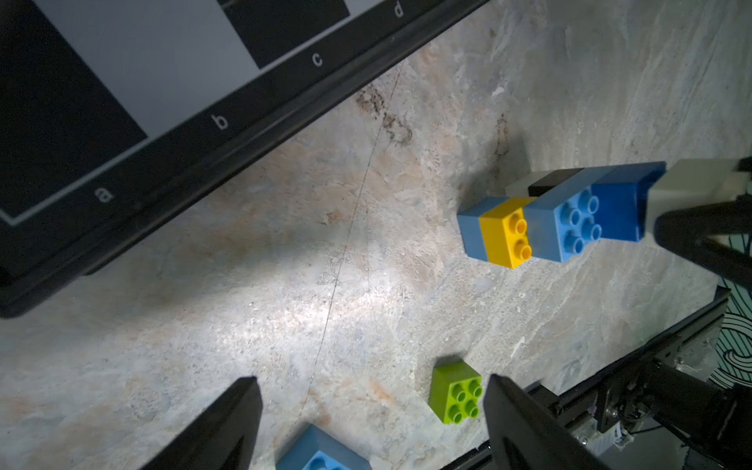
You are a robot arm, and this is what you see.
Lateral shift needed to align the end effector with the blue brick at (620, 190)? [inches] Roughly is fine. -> Right by 5 in
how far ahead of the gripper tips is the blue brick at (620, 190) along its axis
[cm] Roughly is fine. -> Approximately 8 cm
